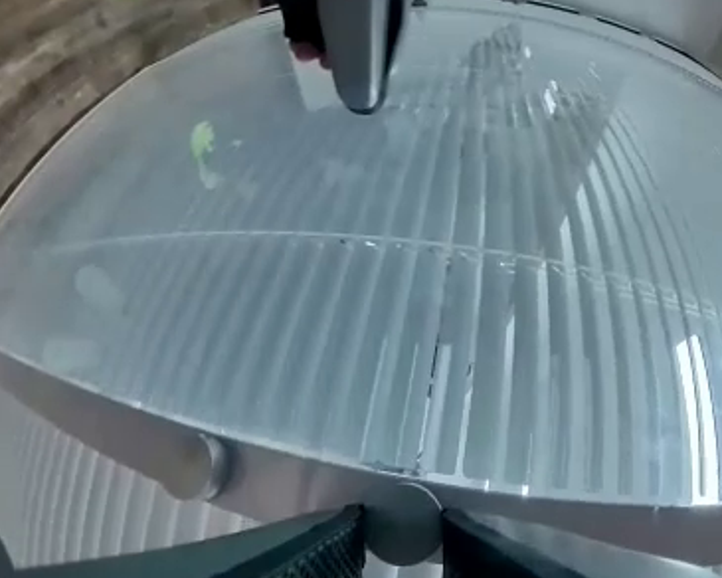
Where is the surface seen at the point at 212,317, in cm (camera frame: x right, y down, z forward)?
(-9.5, 1.6, 18.5)

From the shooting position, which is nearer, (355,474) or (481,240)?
(355,474)

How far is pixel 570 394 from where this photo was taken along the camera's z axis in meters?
0.122

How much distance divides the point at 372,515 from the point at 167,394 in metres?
0.136

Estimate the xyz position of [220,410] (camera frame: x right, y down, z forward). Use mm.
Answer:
(-76, 61, 143)

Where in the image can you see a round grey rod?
[404,529]

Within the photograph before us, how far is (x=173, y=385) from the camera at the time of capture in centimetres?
15.8

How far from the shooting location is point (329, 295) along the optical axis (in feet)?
0.596

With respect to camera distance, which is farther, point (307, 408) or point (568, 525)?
point (307, 408)

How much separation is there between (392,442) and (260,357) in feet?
0.287

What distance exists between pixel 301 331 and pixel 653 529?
0.206 metres

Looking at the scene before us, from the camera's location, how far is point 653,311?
0.143 metres

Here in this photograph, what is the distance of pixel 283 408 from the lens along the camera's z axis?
14.1cm

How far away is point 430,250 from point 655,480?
185mm

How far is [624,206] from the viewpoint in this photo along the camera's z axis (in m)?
0.210

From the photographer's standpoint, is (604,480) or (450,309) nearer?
(604,480)

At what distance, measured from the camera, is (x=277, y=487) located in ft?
0.348

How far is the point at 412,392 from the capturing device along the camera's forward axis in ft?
0.453
